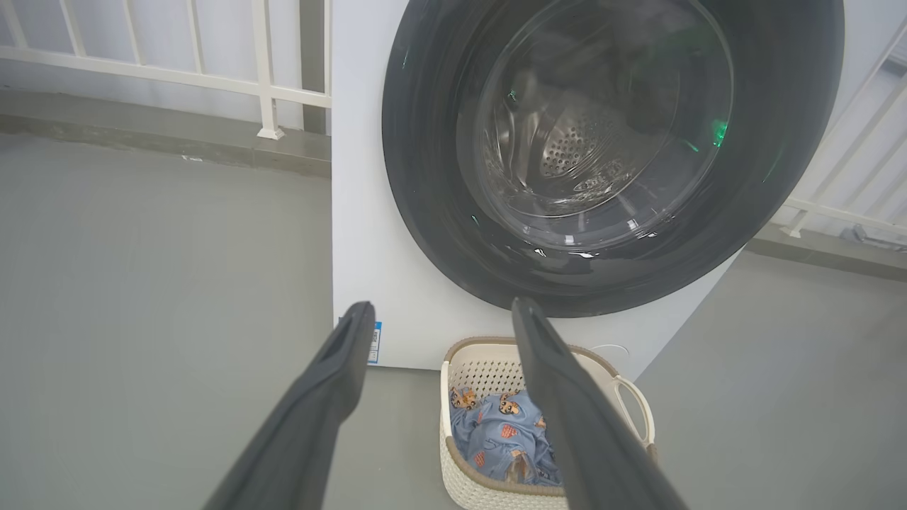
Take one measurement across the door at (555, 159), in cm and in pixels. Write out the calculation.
Actual size ≈ 46.4 cm
Endpoints: (385, 159), (810, 159)
Apparent size = 810 − 385 = 425 px
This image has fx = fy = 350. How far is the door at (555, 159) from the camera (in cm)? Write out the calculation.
Depth = focal length × actual size ÷ apparent size = 350 × 46.4 ÷ 425 = 38.2 cm
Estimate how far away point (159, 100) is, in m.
1.139
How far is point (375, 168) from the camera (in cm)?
39.4
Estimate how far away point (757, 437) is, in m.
0.659
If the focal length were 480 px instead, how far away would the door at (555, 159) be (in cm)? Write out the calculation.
Depth = focal length × actual size ÷ apparent size = 480 × 46.4 ÷ 425 = 52.4 cm
